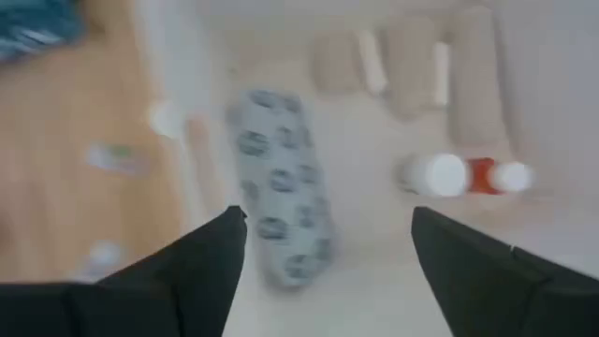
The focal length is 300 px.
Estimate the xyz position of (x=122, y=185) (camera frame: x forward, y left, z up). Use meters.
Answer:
(0.392, 0.228, -0.022)

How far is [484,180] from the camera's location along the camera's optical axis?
1.086 ft

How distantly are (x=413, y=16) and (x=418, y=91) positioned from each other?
85 millimetres

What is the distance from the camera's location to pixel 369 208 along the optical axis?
1.242 feet

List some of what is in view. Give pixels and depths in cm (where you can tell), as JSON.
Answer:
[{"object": "grey dotted packet", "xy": [281, 183], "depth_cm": 27.9}, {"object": "red band", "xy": [481, 175]}]

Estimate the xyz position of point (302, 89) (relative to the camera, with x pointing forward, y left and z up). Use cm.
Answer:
(38.8, -0.5, 10.1)

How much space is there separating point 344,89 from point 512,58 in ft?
0.636

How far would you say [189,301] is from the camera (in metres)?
0.060

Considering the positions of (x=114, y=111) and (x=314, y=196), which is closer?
(x=314, y=196)

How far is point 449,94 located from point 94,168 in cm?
45.5

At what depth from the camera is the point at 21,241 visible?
0.392 m

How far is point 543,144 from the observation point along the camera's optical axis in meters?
0.344

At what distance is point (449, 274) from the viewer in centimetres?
7.9

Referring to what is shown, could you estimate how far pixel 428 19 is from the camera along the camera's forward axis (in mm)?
348

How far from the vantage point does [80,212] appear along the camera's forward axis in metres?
0.392

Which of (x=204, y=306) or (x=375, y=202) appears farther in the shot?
(x=375, y=202)

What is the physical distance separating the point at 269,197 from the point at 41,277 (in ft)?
1.131

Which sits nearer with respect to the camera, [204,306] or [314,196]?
[204,306]
